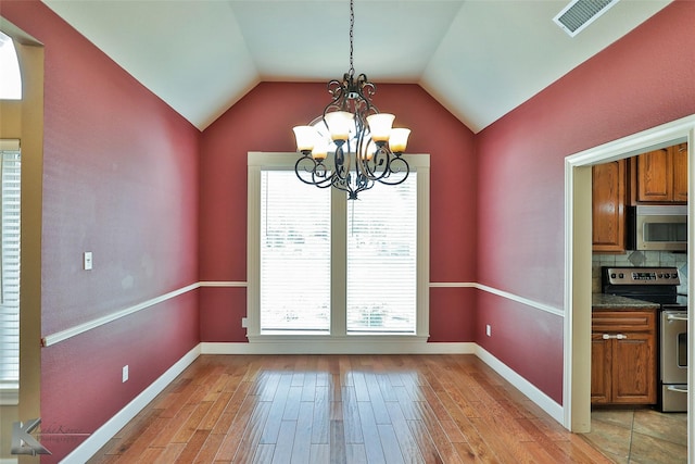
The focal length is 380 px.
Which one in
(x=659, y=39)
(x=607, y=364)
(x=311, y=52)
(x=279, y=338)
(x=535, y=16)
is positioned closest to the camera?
(x=659, y=39)

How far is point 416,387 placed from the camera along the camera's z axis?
357 cm

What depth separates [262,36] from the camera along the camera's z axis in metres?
3.41

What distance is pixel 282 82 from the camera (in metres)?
4.44

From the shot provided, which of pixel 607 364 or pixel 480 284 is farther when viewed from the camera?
pixel 480 284

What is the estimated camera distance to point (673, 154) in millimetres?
3260

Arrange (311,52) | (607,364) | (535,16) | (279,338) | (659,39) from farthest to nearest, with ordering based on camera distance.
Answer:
1. (279,338)
2. (311,52)
3. (607,364)
4. (535,16)
5. (659,39)

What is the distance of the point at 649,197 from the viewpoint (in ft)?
10.8

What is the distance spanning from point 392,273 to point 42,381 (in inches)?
131

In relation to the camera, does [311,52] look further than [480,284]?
No

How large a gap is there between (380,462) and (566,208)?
224 centimetres

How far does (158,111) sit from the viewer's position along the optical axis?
3.38m

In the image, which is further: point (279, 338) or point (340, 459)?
point (279, 338)

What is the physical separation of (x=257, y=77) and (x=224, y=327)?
293 centimetres

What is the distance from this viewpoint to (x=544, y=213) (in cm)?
318

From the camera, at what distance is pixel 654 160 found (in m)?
3.27

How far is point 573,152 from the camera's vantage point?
279 centimetres

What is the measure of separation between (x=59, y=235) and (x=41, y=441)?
111cm

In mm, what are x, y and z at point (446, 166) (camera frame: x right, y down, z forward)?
(1201, -787, 4570)

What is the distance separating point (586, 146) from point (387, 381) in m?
2.65

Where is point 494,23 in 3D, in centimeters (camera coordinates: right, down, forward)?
(112, -159, 288)

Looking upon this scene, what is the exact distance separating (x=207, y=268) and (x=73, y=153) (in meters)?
2.42

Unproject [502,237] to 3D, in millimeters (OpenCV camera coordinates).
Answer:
(1617, 57, 3951)
